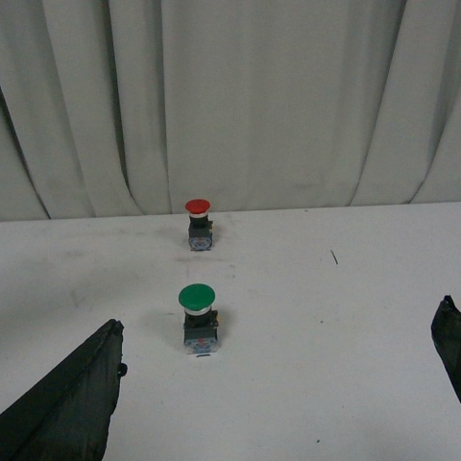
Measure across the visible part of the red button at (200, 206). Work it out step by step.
Real size ≈ 3.6 cm
Endpoints: (185, 206), (209, 206)
Size in pixels = 209 − 185 = 24 px
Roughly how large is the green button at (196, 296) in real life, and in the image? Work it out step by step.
Real size ≈ 3.5 cm
Endpoints: (181, 304), (211, 289)
Size in pixels = √((211 − 181)² + (304 − 289)²) = 34 px
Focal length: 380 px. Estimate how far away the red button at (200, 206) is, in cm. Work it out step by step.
Distance = focal length × real size / size in pixels = 380 × 3.6 / 24 = 57.0 cm
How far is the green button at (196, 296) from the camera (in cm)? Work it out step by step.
Distance = focal length × real size / size in pixels = 380 × 3.5 / 34 = 39.1 cm
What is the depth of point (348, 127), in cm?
61.5
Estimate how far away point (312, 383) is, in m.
0.390
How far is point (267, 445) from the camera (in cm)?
33.6
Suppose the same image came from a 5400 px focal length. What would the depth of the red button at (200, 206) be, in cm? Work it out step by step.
Distance = focal length × real size / size in pixels = 5400 × 3.6 / 24 = 810.0 cm
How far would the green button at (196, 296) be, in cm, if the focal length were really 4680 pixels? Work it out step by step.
Distance = focal length × real size / size in pixels = 4680 × 3.5 / 34 = 481.8 cm
